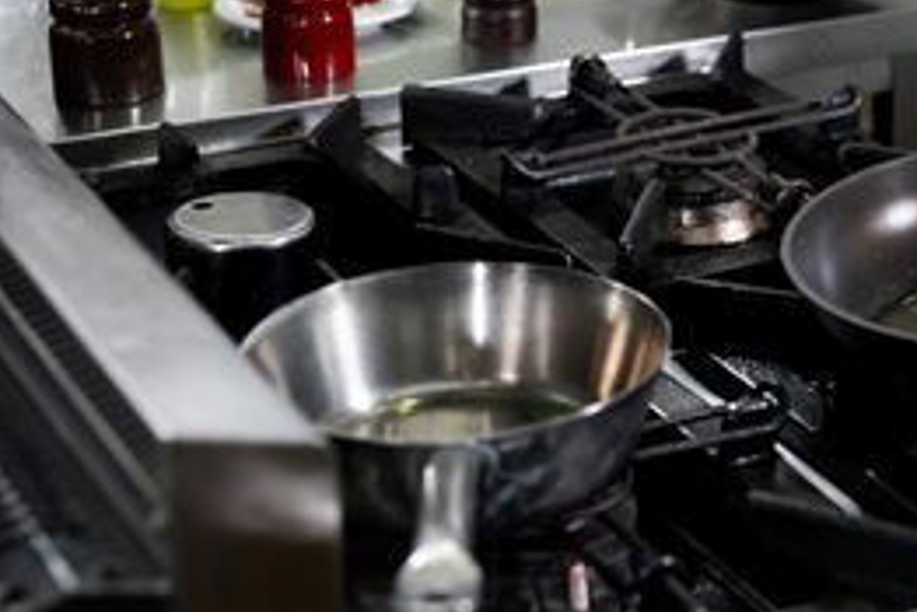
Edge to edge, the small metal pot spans 0.18 m.
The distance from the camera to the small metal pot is 1.87 m.
